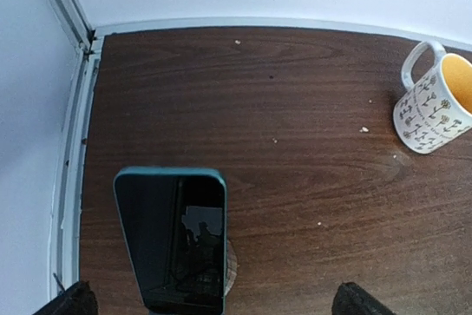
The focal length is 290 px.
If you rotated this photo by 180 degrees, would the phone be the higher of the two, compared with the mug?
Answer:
yes
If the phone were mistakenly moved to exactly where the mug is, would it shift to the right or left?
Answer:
right
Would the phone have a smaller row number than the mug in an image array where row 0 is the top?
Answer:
no
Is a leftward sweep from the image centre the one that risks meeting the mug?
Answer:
no
